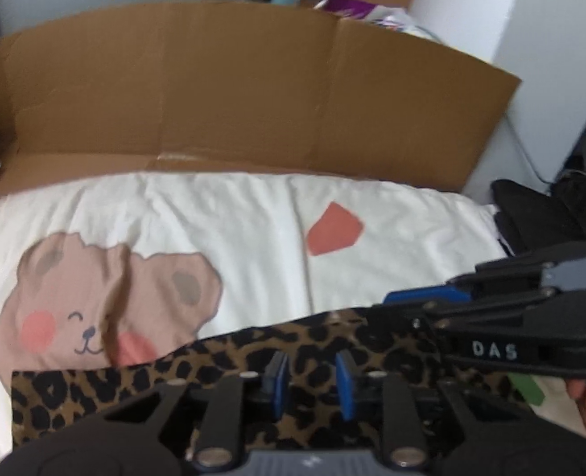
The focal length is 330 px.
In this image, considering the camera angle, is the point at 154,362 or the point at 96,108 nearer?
the point at 154,362

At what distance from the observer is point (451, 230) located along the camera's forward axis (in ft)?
1.18

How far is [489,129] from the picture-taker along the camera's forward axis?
370 mm

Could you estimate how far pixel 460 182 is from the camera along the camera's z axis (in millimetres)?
447

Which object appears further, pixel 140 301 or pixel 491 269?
pixel 140 301

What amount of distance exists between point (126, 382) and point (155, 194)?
21.1cm

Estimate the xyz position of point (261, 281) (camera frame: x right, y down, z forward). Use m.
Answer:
(-0.027, 0.036, 0.275)

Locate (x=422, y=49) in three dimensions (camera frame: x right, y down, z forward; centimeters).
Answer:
(13.9, -21.7, 30.3)

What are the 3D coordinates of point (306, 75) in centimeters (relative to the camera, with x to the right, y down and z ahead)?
(1.3, -19.2, 35.2)

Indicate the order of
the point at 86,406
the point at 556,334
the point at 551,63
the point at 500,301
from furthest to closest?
the point at 551,63 → the point at 86,406 → the point at 500,301 → the point at 556,334

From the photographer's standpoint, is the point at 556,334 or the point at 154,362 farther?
the point at 154,362

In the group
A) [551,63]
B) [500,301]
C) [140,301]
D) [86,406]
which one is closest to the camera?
[500,301]

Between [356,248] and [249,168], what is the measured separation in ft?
0.63

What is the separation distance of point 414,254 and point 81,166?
1.489 ft

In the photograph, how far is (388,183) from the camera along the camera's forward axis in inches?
16.02

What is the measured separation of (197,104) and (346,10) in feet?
0.74

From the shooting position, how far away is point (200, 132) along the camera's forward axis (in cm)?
41.0

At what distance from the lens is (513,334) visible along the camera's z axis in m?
0.10

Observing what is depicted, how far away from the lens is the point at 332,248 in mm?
317

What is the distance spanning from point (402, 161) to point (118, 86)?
40.1 cm

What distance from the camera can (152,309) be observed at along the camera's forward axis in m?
0.24

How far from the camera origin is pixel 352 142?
409mm

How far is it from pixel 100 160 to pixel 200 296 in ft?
1.01
